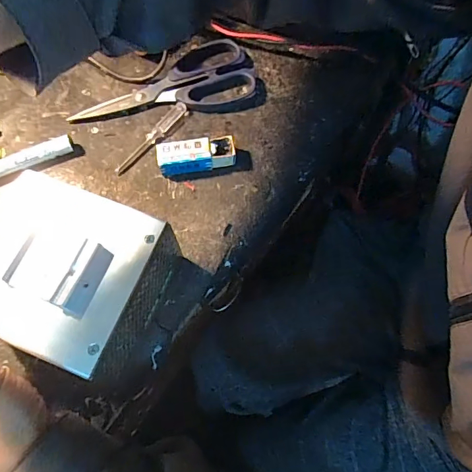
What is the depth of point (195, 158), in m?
0.359
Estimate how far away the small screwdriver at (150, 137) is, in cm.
38.3
